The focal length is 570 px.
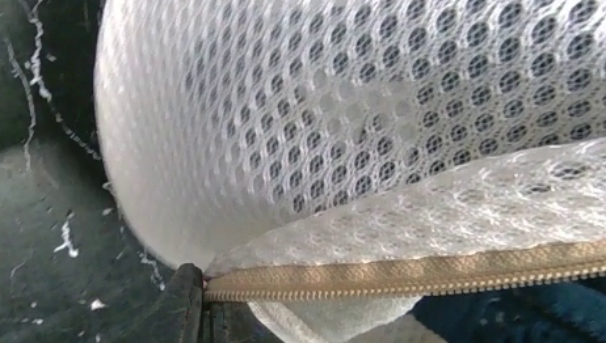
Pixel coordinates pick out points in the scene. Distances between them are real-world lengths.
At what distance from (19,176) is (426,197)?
6.05 inches

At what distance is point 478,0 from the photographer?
0.109 meters

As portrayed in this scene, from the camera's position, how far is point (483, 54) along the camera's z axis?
108mm

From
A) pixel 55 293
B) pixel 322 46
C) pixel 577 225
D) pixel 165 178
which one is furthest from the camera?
pixel 55 293

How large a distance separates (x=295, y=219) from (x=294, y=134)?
0.018 metres

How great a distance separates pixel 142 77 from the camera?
150 mm

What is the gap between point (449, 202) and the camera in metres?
0.101

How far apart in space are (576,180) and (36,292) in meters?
0.194

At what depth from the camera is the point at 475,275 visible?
0.093 m

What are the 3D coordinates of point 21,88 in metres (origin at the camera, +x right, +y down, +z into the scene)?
(-0.097, -0.029, 0.186)

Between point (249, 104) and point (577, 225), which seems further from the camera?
point (249, 104)

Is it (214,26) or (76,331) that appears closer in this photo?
(214,26)

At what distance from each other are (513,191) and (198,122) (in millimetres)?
72

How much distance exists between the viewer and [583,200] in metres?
0.093

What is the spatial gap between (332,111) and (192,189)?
43 millimetres

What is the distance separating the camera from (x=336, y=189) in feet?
0.374

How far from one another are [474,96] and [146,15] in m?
0.088

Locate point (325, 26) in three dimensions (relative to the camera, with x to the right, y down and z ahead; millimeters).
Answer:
(4, -29, 119)

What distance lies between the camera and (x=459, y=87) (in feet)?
0.355

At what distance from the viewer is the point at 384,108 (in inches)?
4.41

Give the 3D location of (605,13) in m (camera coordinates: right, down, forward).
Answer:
(0.049, -0.026, 0.103)

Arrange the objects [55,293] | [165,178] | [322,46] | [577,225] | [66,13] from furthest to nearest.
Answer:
1. [55,293]
2. [66,13]
3. [165,178]
4. [322,46]
5. [577,225]

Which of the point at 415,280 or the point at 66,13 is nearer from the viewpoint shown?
the point at 415,280
